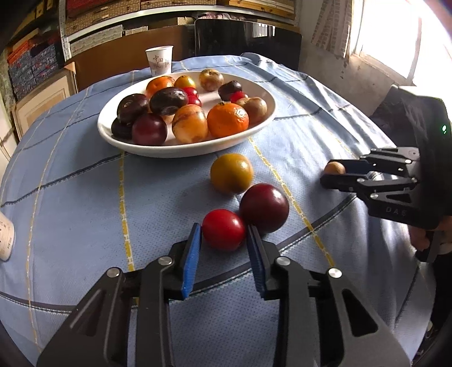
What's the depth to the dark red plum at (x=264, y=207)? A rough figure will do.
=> 0.12 metres or so.
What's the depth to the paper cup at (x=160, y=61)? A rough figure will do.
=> 0.33 metres or so.
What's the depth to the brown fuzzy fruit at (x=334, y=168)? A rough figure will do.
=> 0.17 metres or so.
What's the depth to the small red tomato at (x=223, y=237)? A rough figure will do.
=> 0.11 metres or so.
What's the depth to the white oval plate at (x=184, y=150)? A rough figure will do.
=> 0.15 metres or so.
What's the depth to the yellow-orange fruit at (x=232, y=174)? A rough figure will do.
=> 0.14 metres or so.
